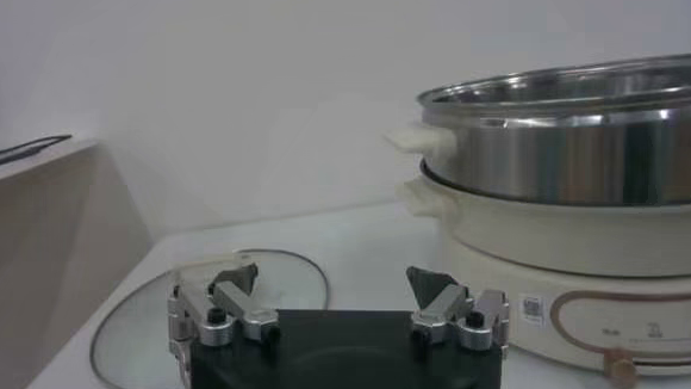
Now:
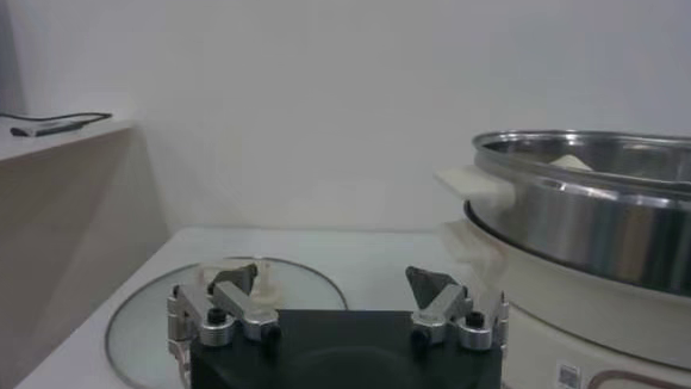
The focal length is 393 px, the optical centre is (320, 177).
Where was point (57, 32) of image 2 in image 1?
[2, 61]
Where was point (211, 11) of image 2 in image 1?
[153, 15]
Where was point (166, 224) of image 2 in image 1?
[148, 236]
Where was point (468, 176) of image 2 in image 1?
[411, 130]
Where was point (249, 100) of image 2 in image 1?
[208, 98]
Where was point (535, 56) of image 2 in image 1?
[482, 8]
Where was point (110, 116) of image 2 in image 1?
[69, 137]
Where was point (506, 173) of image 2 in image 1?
[452, 122]
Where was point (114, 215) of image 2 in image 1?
[95, 235]
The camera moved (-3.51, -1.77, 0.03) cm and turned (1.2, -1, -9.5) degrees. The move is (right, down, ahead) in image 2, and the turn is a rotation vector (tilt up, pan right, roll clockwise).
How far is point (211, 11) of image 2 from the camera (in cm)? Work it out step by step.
Match in image 1: (153, 15)
Lens distortion: small
Corrected for the turn = (153, 15) rotated by (-1.2, 1, 9.5) degrees = (190, 1)
Parallax in x = 190 - 211 = -21 px
Pixels from centre = 190 - 320 = -130 px
Depth = (focal length * move right - pixels from centre * move ahead) / parallax = (393 * (-3.51) - (-130) * 0.03) / (-21) = (-1379.43 - (-3.9)) / (-21) = -1375.53 / (-21) = 65.5 cm
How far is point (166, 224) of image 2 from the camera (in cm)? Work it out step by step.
Match in image 1: (148, 236)
Lens distortion: small
Corrected for the turn = (148, 236) rotated by (-1.2, 1, 9.5) degrees = (148, 215)
Parallax in x = 148 - 166 = -18 px
Pixels from centre = 148 - 320 = -172 px
Depth = (focal length * move right - pixels from centre * move ahead) / parallax = (393 * (-3.51) - (-172) * 0.03) / (-18) = (-1379.43 - (-5.16)) / (-18) = -1374.27 / (-18) = 76.3 cm
